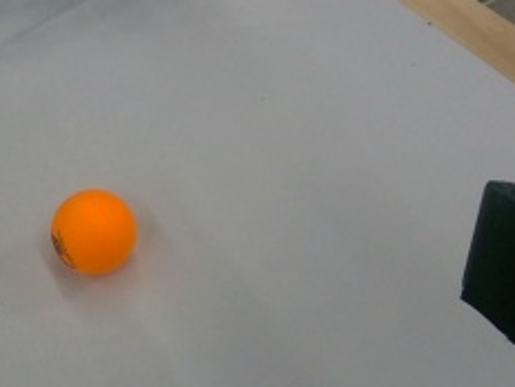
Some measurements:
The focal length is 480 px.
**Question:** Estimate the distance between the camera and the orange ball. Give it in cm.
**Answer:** The depth is 21.5 centimetres.

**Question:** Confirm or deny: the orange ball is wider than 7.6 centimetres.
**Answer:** no

